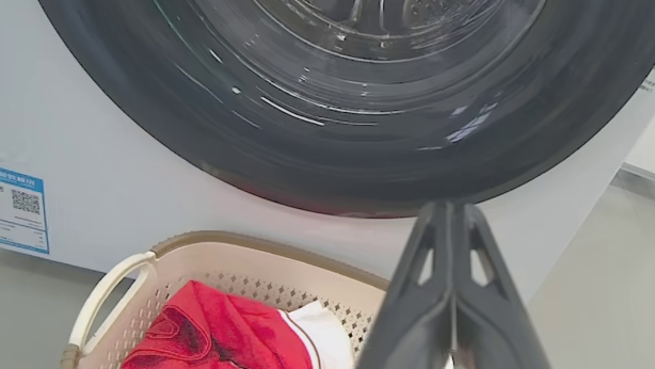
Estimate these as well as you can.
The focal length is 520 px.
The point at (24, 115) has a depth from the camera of 0.501 m.
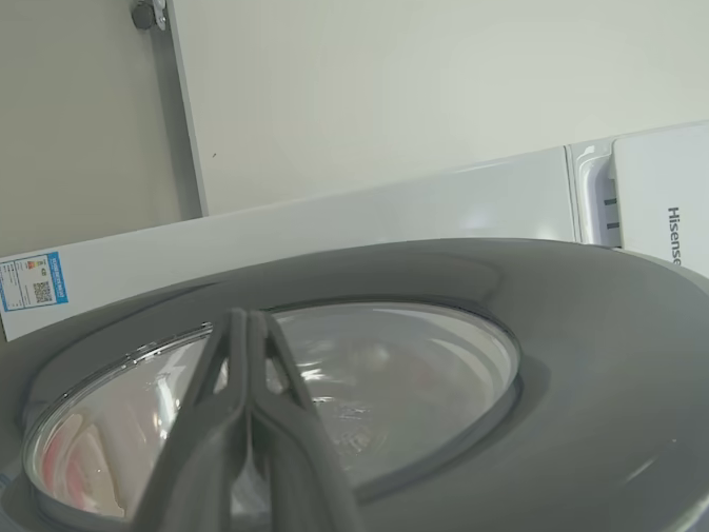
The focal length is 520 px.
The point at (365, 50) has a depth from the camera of 1.006 m.
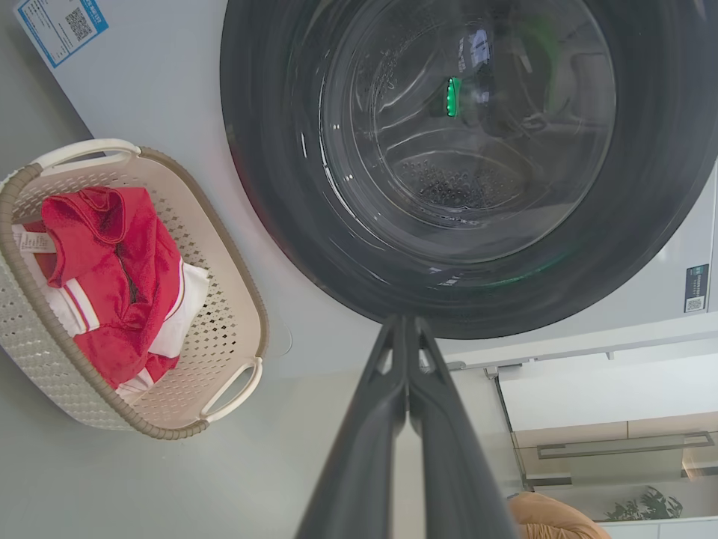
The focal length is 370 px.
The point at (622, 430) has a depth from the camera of 2.694 m.
